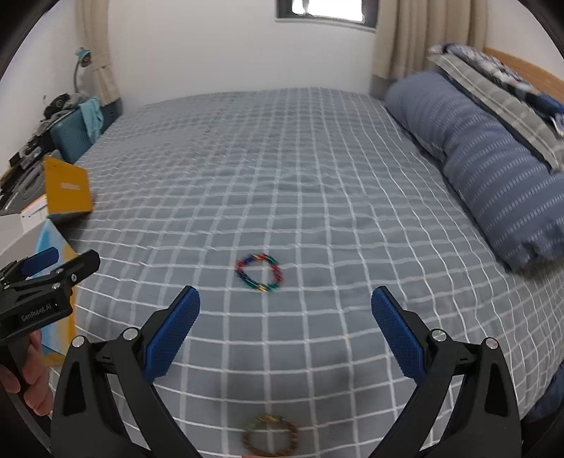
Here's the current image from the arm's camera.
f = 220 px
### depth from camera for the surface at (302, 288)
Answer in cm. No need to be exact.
29 centimeters.

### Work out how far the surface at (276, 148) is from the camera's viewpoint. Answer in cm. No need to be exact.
59 centimeters.

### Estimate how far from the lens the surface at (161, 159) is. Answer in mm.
573 millimeters.

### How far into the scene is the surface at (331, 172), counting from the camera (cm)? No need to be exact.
51 centimeters.

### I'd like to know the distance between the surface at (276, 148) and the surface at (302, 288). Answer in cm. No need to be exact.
44 centimeters.

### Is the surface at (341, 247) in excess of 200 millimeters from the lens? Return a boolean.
True

